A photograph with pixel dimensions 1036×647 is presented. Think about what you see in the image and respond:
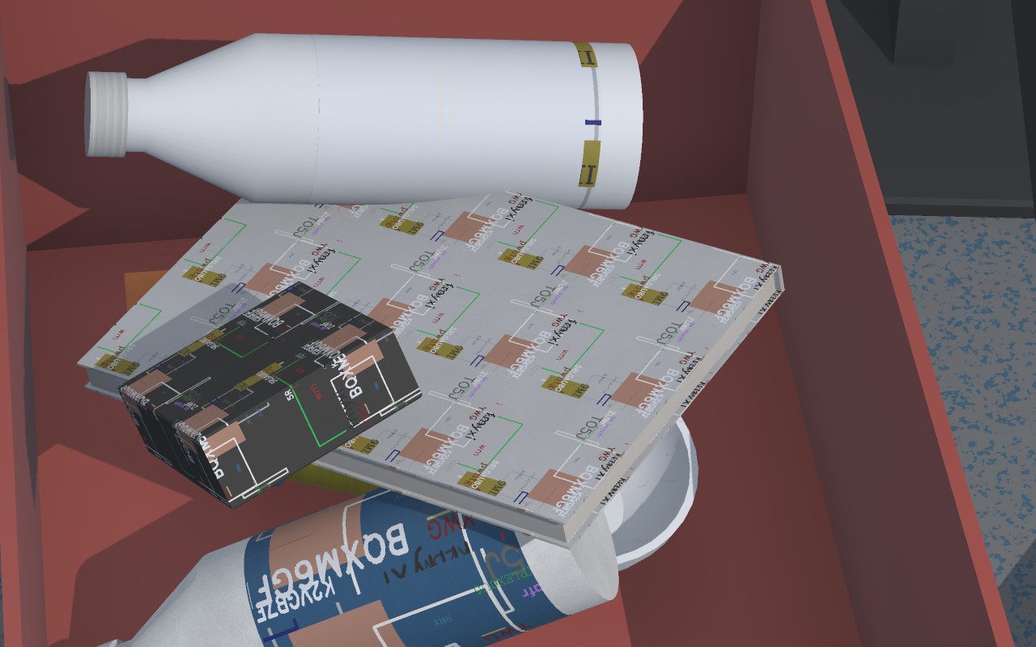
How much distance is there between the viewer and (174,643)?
124.7cm

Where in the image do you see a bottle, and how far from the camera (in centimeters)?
[385, 119], 128.3 centimeters

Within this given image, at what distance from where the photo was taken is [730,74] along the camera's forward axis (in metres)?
1.44

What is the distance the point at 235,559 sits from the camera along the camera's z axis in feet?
4.09

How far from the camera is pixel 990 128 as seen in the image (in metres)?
1.50

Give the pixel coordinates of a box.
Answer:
(269, 393)

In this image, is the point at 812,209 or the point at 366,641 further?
the point at 812,209

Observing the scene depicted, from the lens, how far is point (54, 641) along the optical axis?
131.3cm

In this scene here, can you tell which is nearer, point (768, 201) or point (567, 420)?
point (567, 420)

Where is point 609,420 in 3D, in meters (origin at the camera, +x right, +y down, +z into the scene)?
(0.030, 0.032, 1.202)

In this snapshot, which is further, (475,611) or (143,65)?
(143,65)

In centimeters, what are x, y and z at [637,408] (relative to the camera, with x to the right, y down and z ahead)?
(3.9, 2.8, 120.4)

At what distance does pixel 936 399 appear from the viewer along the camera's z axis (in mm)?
1172

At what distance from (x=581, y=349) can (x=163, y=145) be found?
0.17 metres

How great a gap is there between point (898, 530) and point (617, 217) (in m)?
0.28

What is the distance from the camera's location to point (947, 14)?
59.45 inches

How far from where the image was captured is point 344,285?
1.28 m

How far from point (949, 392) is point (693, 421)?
0.333 ft

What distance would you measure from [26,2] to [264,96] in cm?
13.7
